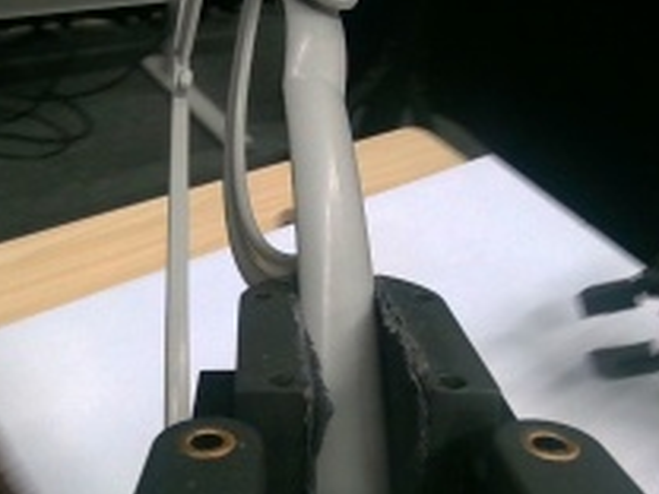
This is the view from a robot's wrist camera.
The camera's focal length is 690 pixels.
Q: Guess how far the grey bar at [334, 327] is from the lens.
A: 100 millimetres from the camera.
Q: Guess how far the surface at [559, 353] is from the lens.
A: 562 millimetres from the camera.
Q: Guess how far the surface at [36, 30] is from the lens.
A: 2105 millimetres from the camera.
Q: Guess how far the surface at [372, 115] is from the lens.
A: 1866 millimetres from the camera.
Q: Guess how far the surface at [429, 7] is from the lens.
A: 1690 millimetres from the camera.
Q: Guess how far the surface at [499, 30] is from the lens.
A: 1443 millimetres from the camera.
